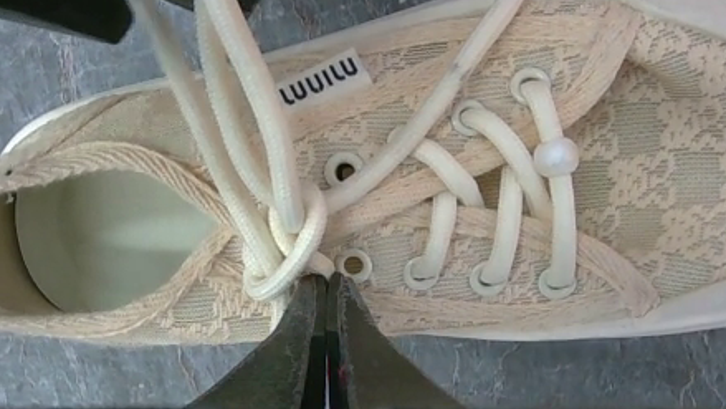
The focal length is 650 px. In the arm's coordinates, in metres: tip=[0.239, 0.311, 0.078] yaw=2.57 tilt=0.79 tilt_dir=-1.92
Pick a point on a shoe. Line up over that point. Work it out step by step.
Shoe: pixel (596, 149)
Spot straight below the gripper: (375, 248)
Offset right in the picture ≈ 0.061 m
Offset up in the picture ≈ 0.032 m
Picture right, in the arm's axes = (cos(yaw), sin(yaw)) = (cos(2.57), sin(2.57)) = (-0.841, 0.541)
Picture up, in the arm's axes = (-sin(yaw), cos(yaw)) = (-0.541, -0.841)
Move = offset right * picture right + offset up * picture up = 0.061 * (-0.841, 0.541) + 0.032 * (-0.541, -0.841) = (-0.069, 0.006) m
Target = tip + move = (0.239, 0.311) + (-0.069, 0.006) = (0.170, 0.317) m
Distance to move = sqrt((-0.069)^2 + 0.006^2) = 0.069 m
Lined up before moving (within 0.02 m)? 0.069 >= 0.02, so no
